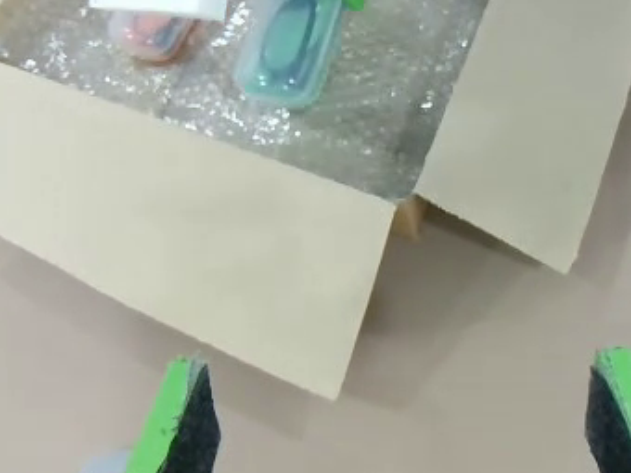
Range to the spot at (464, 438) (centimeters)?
Estimated at 42.2 centimeters.
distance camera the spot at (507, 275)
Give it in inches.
It's 17.2 inches away.
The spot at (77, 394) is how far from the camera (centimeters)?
I'd say 48.8 centimeters.
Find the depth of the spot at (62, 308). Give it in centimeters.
50.4 centimeters or so.
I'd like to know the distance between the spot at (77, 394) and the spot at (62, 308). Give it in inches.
Somewhere around 2.6 inches.
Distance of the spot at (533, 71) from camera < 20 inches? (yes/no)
yes
